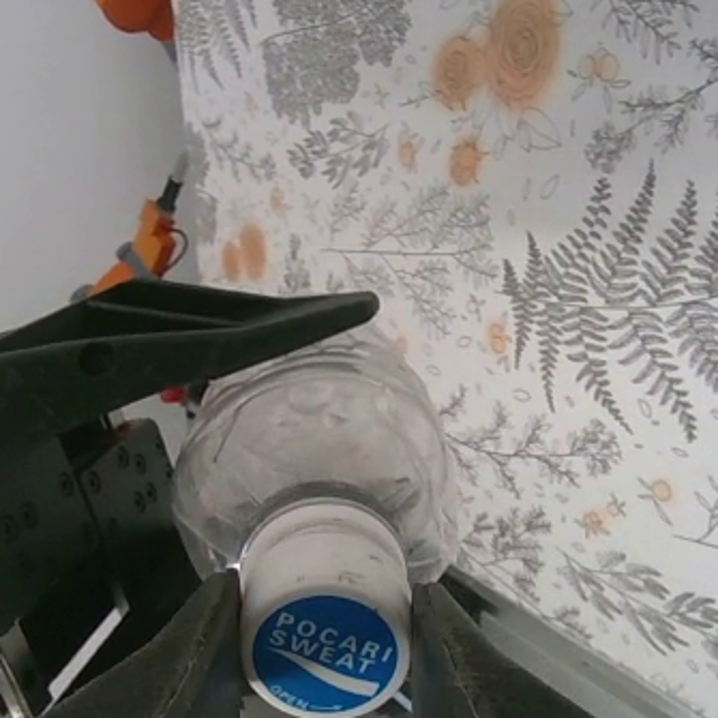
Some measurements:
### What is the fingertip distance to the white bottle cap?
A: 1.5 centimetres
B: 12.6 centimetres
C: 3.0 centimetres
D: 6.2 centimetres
A

